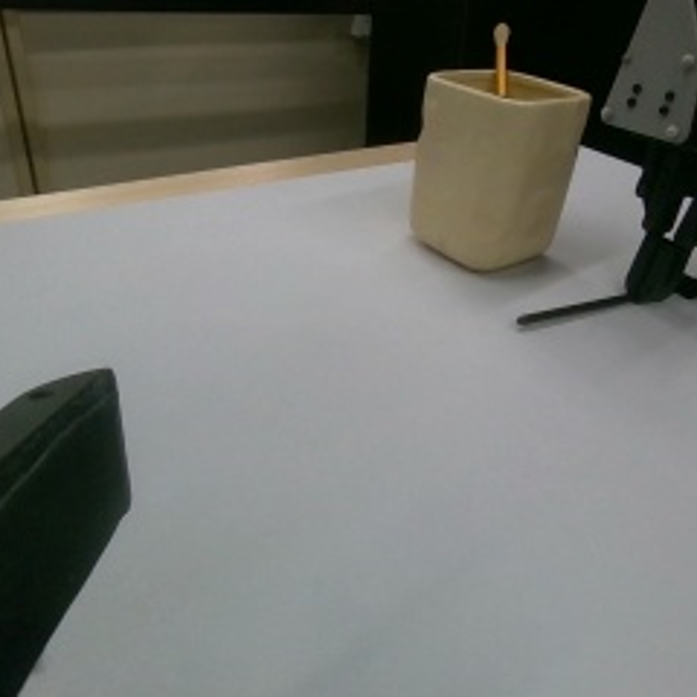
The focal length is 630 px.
Estimate, in the real 3D scene, the distance from the wooden stick at (500, 56) to the thin black rod at (570, 309). Measure in m. Answer in JSON.

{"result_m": 0.180}

To grasp the beige cup at (495, 166), what opening width is needed (m)? Answer in JSON.

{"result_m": 0.096}

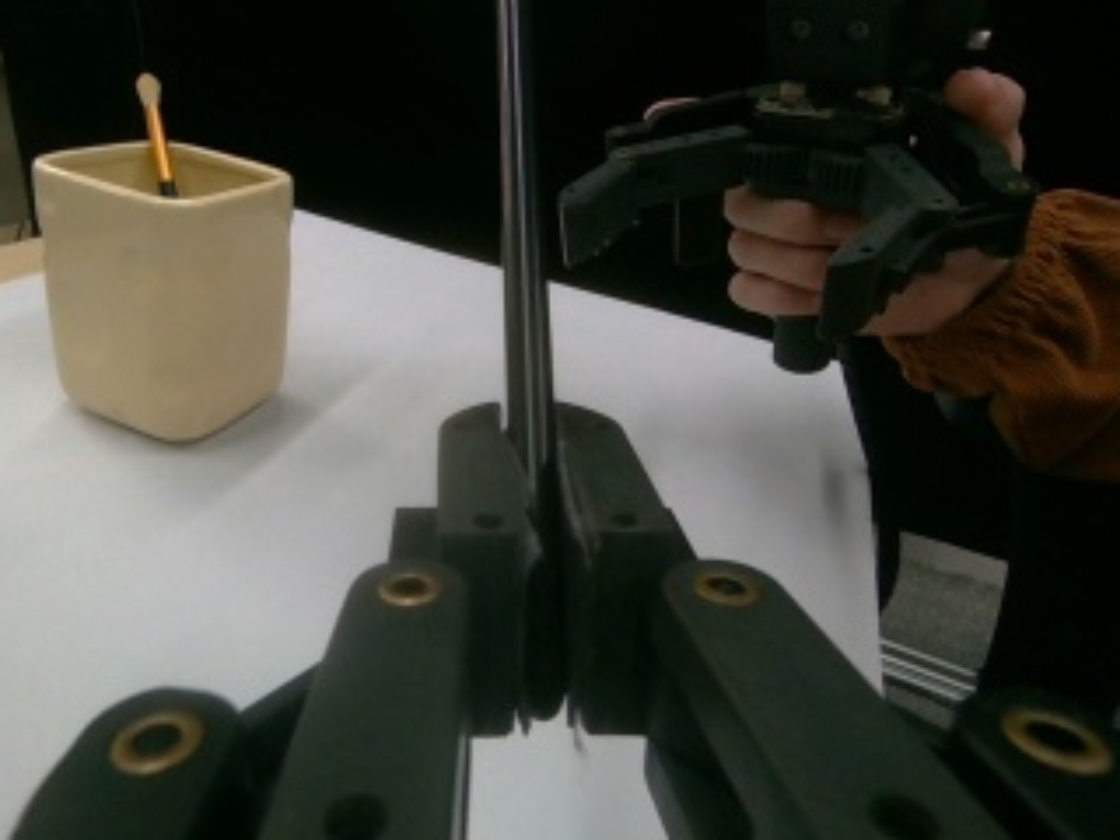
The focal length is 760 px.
To grasp the cup at (166, 292), what opening width is needed (m)? Answer in JSON.

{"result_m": 0.097}

